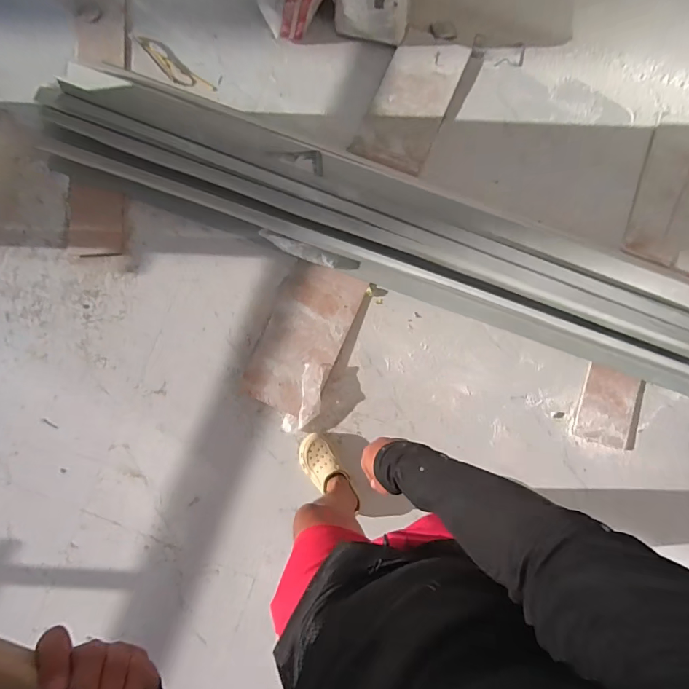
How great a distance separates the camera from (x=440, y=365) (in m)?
1.414

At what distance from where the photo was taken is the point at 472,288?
4.781 ft

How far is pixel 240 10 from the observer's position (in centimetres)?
154.2

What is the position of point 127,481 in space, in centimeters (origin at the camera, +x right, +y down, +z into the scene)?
(-72.3, 45.6, 137.1)

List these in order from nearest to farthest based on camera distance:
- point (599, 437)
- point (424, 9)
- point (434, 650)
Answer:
point (434, 650) < point (599, 437) < point (424, 9)

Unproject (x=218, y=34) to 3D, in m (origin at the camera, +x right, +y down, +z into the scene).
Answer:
(-0.467, -1.152, 1.527)

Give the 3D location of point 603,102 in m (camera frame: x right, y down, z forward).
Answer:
(0.992, -0.927, 1.574)

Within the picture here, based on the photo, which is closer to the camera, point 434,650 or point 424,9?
point 434,650

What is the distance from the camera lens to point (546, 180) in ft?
5.077

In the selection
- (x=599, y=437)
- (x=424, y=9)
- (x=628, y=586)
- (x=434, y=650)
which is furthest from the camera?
(x=424, y=9)

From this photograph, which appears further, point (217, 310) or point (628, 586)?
point (217, 310)

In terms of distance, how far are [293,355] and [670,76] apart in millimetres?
1797

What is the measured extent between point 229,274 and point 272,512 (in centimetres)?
83.1

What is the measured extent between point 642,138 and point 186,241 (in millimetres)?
1728

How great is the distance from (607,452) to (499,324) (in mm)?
541

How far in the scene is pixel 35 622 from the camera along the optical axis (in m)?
1.288

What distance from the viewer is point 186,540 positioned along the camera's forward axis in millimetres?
1339

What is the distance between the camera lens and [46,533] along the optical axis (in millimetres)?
1349

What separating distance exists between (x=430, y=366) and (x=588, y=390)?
1.763ft

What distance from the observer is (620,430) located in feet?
4.487

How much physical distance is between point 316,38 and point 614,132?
117.8 cm

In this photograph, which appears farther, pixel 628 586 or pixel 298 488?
pixel 298 488

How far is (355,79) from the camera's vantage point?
1546 mm
